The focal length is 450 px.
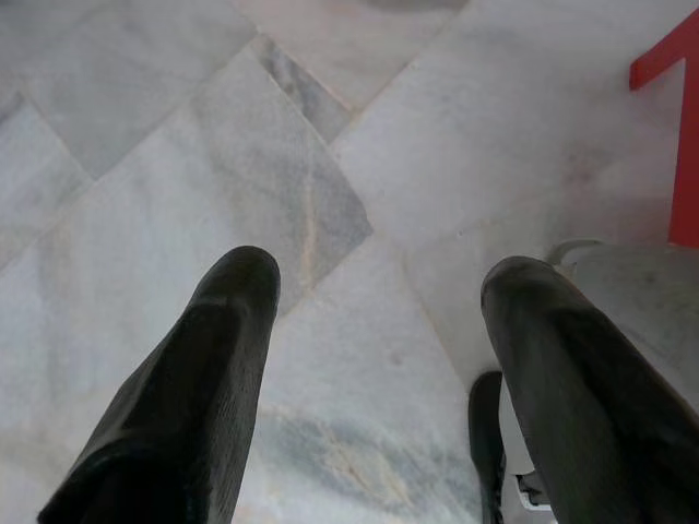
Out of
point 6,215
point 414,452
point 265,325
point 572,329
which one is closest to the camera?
point 572,329

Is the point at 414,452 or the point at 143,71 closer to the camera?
the point at 414,452

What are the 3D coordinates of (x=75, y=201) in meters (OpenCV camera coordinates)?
(-0.397, -0.085, 0.636)

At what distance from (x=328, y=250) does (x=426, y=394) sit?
216mm

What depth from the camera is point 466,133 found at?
566 mm

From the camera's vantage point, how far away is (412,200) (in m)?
0.564

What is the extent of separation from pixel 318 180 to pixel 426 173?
0.465 ft

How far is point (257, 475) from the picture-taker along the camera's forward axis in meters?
0.540

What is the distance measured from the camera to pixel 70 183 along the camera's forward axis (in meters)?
0.642

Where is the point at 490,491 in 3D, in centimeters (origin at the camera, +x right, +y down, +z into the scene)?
(15.8, 26.1, 49.1)

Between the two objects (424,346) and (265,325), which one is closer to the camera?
(265,325)

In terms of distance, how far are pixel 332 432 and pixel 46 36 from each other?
29.94 inches

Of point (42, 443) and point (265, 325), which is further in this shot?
point (42, 443)

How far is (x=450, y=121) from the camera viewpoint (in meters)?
0.571

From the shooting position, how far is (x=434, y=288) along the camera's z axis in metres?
0.545

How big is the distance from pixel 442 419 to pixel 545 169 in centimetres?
33.1

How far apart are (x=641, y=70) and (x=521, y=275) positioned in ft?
1.930

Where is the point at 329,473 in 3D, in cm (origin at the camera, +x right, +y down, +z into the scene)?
(-2.5, 25.8, 53.0)

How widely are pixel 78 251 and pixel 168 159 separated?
7.22 inches

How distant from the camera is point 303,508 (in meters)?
0.528

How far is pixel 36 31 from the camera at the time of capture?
719 mm

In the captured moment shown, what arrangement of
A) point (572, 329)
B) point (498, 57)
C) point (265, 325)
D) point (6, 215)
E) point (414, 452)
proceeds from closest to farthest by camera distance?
point (572, 329) < point (265, 325) < point (414, 452) < point (498, 57) < point (6, 215)

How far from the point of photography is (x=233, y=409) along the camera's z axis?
0.220ft
